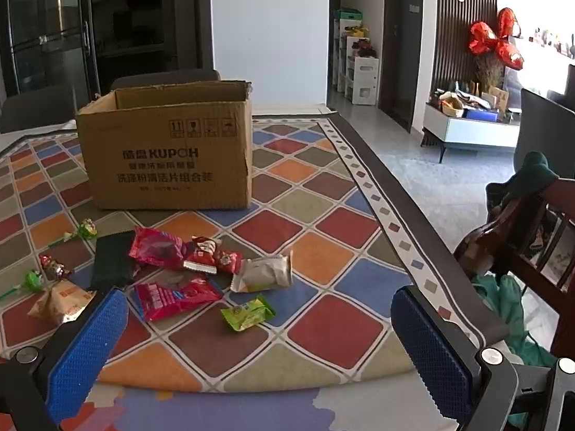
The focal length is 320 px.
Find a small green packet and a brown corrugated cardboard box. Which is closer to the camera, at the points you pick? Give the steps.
Small green packet: pixel (256, 310), depth: about 26.7 cm
Brown corrugated cardboard box: pixel (164, 146), depth: about 38.2 cm
Comparison: 26.7 < 38.2
Answer: small green packet
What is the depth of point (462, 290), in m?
0.28
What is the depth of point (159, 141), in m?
0.38
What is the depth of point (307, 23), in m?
1.46
